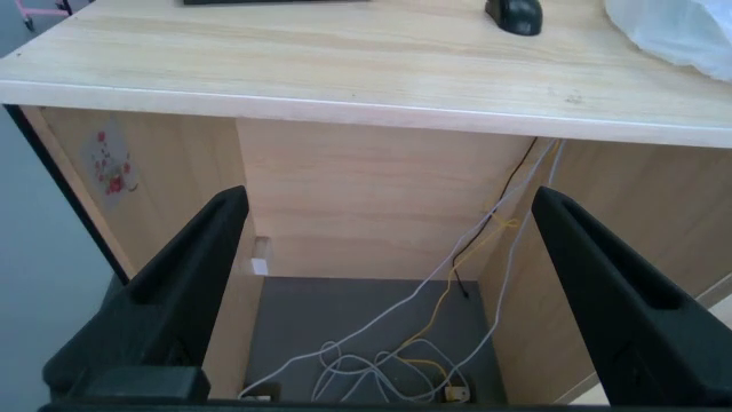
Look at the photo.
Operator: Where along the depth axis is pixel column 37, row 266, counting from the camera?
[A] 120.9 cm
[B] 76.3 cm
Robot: [A]
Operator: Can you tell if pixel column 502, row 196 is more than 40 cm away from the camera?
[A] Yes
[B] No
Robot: [A]
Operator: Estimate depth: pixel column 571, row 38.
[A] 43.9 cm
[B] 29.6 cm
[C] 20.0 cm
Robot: [A]
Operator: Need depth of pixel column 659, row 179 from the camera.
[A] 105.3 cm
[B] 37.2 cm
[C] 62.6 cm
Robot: [C]
